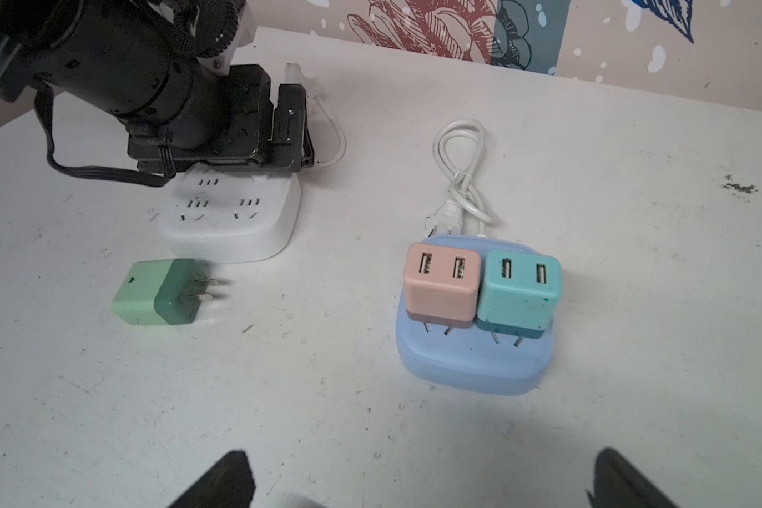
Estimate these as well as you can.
Suppose the blue socket block @ (472, 365) is to be moved into the white socket block @ (228, 221)'s column of the photo. Is the needed shift toward the left? yes
Shifting my gaze from the white socket block @ (228, 221) to the teal adapter @ (519, 296) in this shot, do my eyes move right or left? right
If the robot turns its camera a little to the right, does the green plug move toward the middle of the view? no
Tapping the green plug on its right side as the camera sees it: will that move the green plug away from the teal adapter @ (519, 296)? yes
